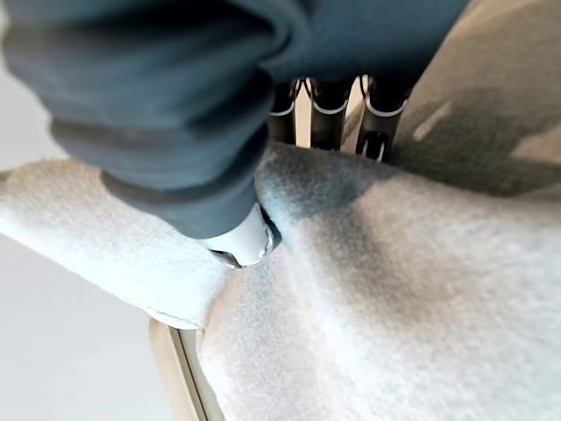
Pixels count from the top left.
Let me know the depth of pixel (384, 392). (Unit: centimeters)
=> 9.4 centimeters
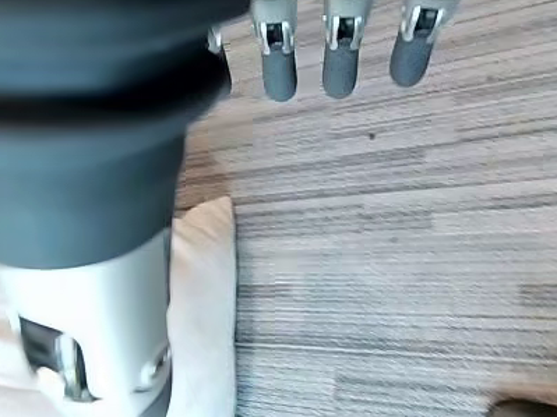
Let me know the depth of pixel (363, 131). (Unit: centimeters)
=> 69.8 centimeters
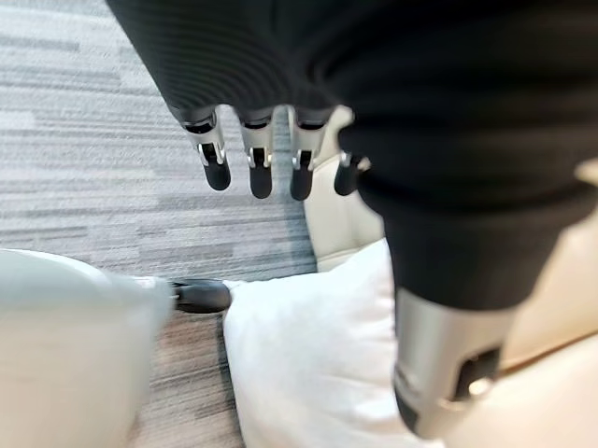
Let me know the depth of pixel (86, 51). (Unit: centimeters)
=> 61.7 centimeters
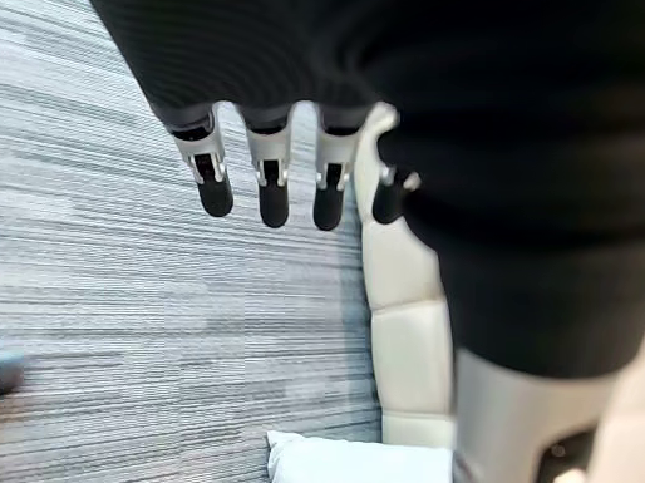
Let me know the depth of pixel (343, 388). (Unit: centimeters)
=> 78.0 centimeters
